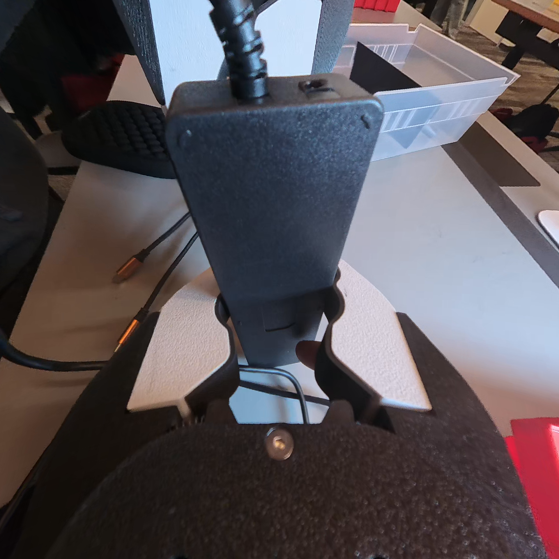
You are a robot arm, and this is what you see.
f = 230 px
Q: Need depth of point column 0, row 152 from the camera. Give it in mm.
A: 209 mm
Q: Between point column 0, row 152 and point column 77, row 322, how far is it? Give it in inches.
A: 6.6 in
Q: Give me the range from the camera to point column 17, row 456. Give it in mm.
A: 153 mm
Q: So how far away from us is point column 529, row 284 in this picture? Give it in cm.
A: 28.0 cm
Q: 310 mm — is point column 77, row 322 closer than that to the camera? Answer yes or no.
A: Yes
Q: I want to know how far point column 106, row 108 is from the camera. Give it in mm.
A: 326 mm
